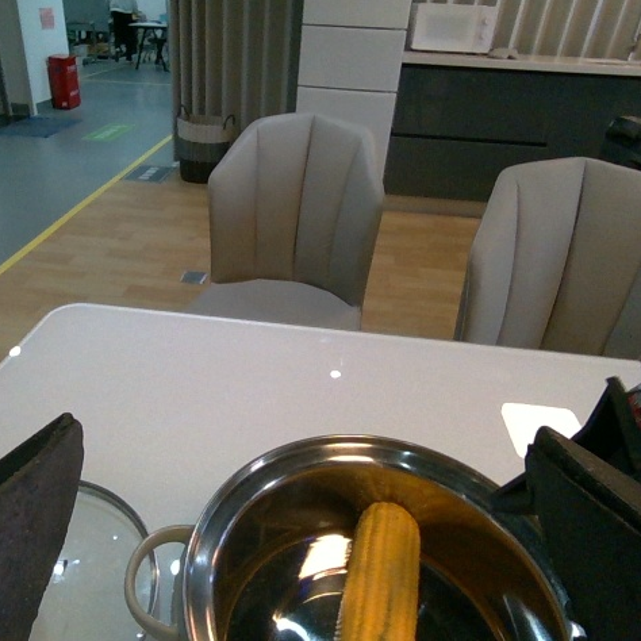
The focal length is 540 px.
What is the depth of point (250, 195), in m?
1.494
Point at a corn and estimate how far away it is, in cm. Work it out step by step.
Pixel: (377, 574)
Endpoints: (348, 570), (420, 574)
Apparent size = √((420 − 348)² + (574 − 570)²) = 72 px
Real size ≈ 4.8 cm
Distance from the camera = focal length × real size ÷ apparent size = 540 × 4.8 ÷ 72 = 36.0 cm
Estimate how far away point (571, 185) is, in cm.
111.0
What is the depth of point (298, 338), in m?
0.793
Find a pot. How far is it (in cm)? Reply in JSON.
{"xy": [227, 534], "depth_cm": 34.3}
